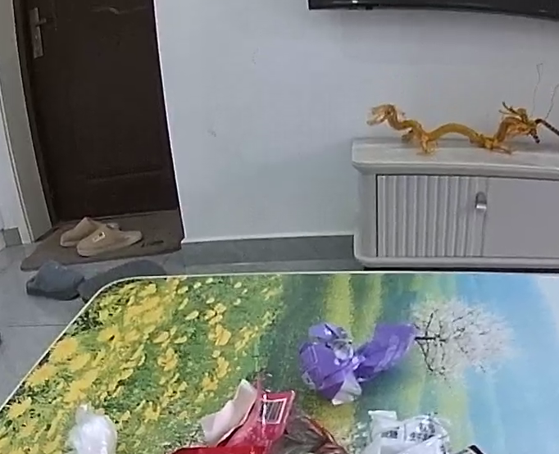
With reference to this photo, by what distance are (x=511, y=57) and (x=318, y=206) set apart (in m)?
0.782

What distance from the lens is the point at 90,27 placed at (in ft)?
7.065

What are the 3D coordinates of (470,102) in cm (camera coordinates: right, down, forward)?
(56.5, -40.1, 143.4)

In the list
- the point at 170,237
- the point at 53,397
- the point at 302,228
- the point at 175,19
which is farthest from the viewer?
the point at 170,237

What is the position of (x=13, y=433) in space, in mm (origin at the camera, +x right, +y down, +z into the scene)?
(-230, 161, 356)

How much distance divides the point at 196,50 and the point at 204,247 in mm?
673

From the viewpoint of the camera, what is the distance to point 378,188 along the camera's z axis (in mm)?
1273

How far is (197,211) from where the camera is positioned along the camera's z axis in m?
1.727

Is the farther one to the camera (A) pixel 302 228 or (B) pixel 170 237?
(B) pixel 170 237

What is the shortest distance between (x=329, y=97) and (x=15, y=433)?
1.332 metres

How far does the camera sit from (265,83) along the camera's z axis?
60.10 inches

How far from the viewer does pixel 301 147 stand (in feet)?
5.182

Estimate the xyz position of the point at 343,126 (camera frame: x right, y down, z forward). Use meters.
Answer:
(0.190, -0.314, 1.534)

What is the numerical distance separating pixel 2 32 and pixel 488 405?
2.547m

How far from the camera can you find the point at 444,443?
250 millimetres

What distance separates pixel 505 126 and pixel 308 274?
105.5cm

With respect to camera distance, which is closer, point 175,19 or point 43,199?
point 175,19

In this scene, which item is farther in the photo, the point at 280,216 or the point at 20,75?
the point at 20,75

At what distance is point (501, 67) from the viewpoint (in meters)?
1.379

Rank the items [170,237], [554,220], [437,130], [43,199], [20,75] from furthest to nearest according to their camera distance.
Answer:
[43,199] > [20,75] > [170,237] > [437,130] > [554,220]

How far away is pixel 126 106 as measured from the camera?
7.419ft

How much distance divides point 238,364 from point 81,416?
0.145 metres

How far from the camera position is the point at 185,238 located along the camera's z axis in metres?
1.779
